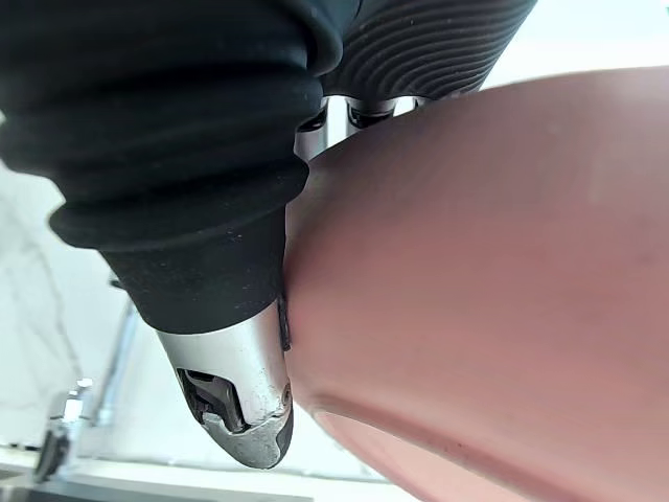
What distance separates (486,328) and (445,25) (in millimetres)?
61

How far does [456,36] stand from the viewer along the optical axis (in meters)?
0.067

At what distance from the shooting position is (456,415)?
6.8 centimetres

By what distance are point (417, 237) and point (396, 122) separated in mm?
29

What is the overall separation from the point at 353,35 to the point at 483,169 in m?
0.038

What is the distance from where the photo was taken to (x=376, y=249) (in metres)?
0.071

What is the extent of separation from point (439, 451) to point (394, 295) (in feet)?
0.126

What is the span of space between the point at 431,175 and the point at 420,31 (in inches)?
1.15

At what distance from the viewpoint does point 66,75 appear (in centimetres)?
4.0

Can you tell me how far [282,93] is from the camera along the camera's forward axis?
1.88 inches

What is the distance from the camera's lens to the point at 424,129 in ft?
0.229

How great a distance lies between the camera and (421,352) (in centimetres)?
6.8

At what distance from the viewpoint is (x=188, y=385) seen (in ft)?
0.235

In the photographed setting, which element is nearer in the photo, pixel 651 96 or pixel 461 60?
pixel 651 96

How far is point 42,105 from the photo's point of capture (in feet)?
0.134

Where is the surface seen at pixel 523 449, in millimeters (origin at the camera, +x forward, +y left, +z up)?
(64, -40, -37)

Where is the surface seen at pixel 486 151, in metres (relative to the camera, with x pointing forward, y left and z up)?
(0.063, -0.032, 0.022)

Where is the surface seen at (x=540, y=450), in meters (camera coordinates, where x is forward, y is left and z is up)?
(0.063, -0.042, -0.037)

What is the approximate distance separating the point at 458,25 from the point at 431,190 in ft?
0.108
